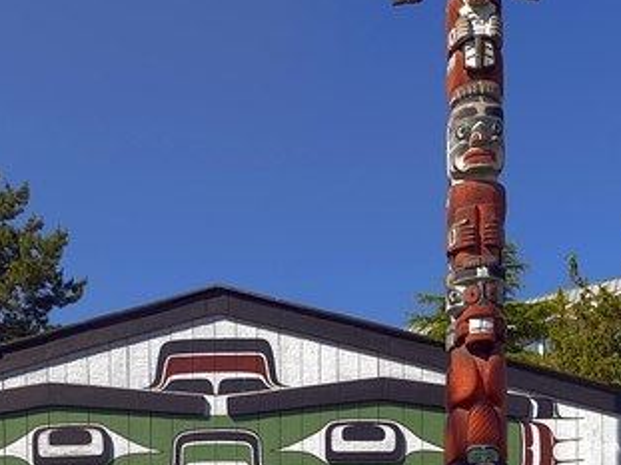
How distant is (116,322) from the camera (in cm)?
1612

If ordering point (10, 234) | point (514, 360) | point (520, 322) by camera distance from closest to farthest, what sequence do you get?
point (514, 360) < point (520, 322) < point (10, 234)

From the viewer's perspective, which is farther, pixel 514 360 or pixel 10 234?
pixel 10 234

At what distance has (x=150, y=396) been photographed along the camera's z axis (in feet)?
52.4

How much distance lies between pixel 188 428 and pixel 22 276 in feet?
84.3

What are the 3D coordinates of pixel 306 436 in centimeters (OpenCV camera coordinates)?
(-7, 314, 1619)

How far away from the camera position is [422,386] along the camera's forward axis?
16583mm

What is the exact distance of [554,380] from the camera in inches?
664

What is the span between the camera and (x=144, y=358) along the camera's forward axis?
16126mm

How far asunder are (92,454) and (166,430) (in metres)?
1.17

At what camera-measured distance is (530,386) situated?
55.4 ft

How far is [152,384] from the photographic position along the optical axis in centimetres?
1605

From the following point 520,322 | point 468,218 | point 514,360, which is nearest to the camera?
point 468,218

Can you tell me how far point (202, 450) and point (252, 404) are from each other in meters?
1.03

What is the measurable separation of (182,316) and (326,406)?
263 centimetres

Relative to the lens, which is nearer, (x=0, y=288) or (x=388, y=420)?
(x=388, y=420)

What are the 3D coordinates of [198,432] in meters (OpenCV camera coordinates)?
(-1.71, 3.06, 15.95)

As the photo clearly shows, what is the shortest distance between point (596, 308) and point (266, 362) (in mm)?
12988

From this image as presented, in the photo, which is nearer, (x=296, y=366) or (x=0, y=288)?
(x=296, y=366)

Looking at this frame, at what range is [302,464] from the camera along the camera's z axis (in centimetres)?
1610

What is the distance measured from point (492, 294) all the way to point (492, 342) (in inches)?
25.8

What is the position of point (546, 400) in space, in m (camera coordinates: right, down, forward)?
(3.68, 2.64, 16.87)

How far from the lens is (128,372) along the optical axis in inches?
633
